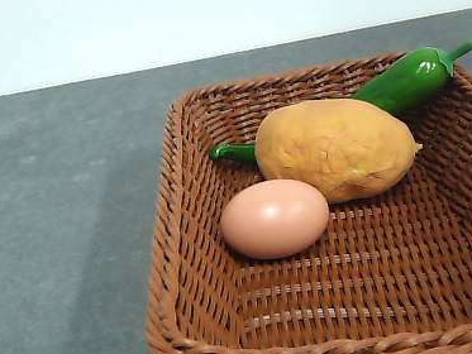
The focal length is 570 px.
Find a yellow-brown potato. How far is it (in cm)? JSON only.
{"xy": [341, 146], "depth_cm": 32.1}
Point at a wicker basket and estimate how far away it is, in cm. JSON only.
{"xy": [433, 299], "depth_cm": 27.8}
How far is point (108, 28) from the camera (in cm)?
67.5
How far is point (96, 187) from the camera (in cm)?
46.2
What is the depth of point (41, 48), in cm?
68.2
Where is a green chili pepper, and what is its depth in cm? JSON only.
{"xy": [419, 73], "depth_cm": 35.9}
